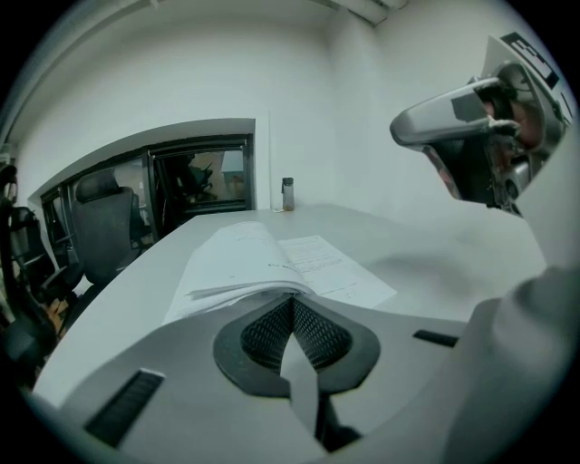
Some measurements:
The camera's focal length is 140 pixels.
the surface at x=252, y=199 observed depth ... 110.7 cm.
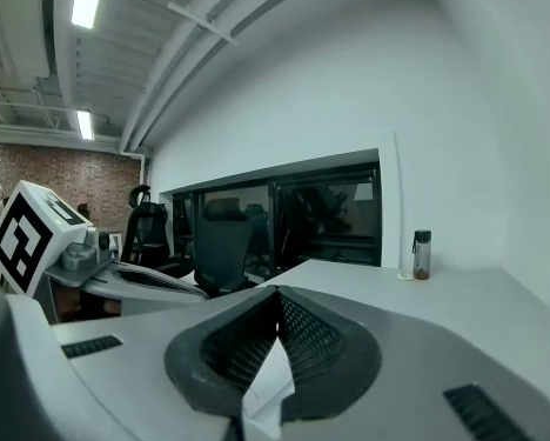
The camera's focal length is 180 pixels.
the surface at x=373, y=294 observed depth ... 56.4 cm.
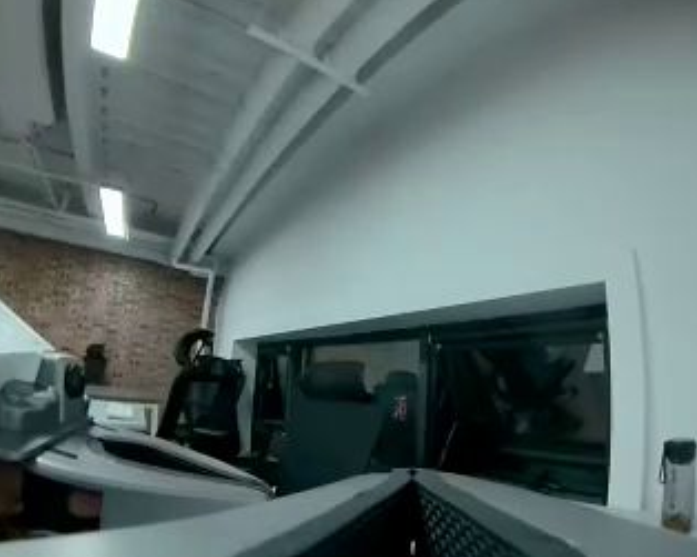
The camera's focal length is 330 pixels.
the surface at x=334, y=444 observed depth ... 133.0 cm.
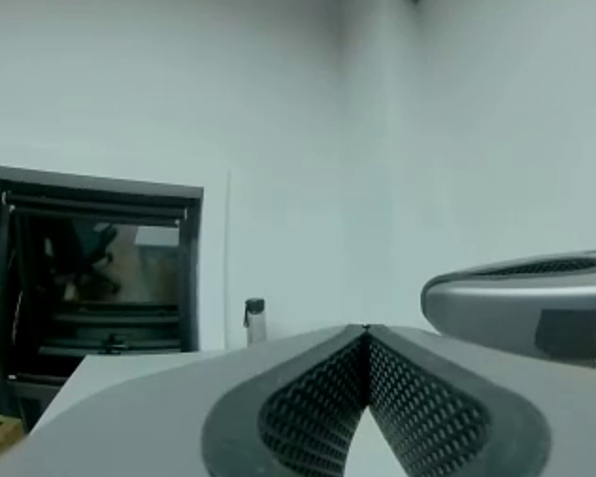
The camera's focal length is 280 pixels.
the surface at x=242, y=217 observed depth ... 114.7 cm.
